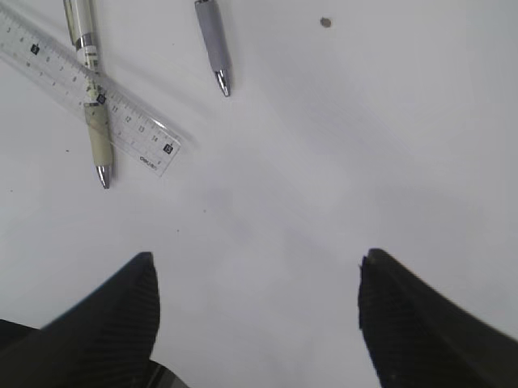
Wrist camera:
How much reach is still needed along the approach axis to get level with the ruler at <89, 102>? Approx. 143 mm.
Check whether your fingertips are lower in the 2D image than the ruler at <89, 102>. Yes.
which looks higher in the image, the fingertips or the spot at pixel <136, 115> The spot at pixel <136, 115> is higher in the image.
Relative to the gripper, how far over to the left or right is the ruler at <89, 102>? 99 mm to the left or so.
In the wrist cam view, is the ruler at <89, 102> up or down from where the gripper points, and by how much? Move 15 mm up.
